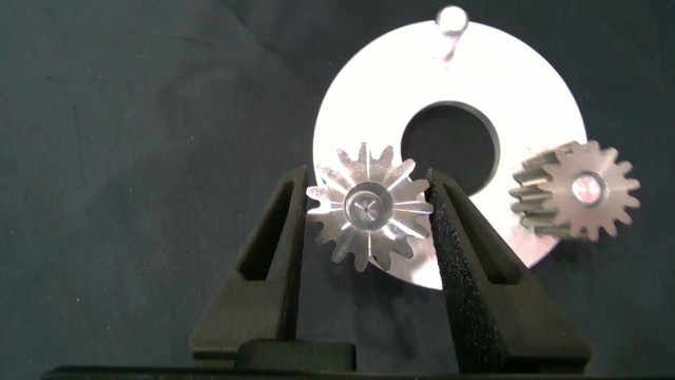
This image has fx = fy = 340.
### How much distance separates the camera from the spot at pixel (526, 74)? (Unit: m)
0.168 m

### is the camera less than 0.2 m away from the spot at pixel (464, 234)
yes

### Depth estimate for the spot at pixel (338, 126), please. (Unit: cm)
16.9 cm

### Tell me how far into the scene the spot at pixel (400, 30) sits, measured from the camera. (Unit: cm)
17.1 cm

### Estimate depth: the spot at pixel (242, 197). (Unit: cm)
17.6 cm

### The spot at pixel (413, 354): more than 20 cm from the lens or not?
no

